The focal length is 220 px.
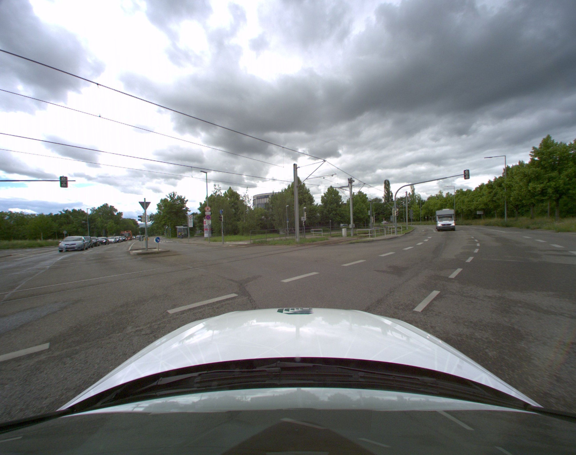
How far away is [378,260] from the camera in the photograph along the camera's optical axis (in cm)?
895

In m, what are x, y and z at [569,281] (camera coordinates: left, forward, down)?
(-6.58, 5.11, 1.29)

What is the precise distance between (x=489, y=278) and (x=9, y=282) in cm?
1517

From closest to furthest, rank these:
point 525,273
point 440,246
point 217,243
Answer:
point 525,273 < point 440,246 < point 217,243

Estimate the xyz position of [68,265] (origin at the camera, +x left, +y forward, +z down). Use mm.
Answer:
(11690, 11249, 2036)

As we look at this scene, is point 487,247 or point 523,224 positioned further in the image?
point 523,224

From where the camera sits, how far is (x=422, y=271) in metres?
6.76

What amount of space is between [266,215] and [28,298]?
144ft

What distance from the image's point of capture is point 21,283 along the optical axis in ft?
24.2

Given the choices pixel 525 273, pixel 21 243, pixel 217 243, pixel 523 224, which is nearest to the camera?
pixel 525 273

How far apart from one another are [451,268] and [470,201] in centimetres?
6107

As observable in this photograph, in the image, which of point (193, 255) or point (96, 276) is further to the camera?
point (193, 255)

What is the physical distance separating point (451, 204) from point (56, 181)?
283 ft

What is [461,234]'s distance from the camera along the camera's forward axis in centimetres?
2169

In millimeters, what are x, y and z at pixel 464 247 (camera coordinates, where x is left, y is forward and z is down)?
(-9364, 11693, 1160)

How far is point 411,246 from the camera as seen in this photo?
13.7m

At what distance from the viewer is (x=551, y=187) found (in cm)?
2330

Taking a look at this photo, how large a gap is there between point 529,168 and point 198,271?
36869mm

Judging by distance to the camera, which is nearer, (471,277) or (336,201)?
(471,277)

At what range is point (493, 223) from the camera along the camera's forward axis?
39.2 m

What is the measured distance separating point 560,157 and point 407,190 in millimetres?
17593

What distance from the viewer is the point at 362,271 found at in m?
7.32

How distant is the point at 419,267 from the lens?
24.2ft
